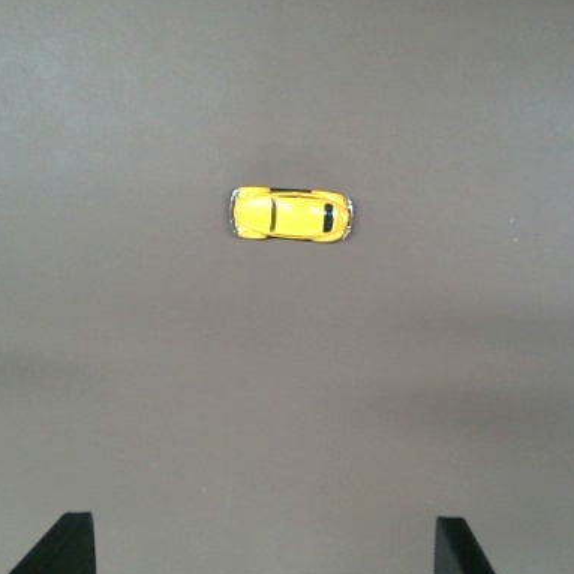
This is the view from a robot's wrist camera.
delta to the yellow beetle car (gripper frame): 23 mm left, 112 mm up and 363 mm forward.
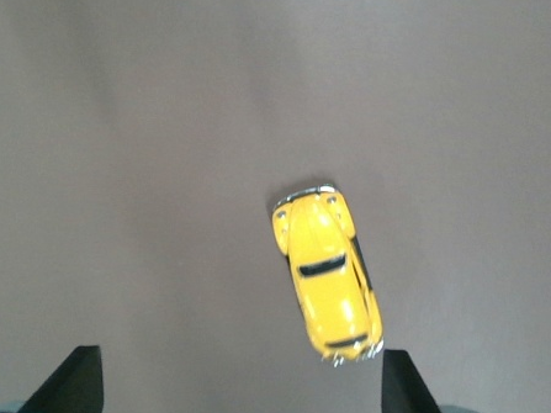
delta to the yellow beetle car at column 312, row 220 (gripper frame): 31 mm right, 28 mm up and 107 mm forward.
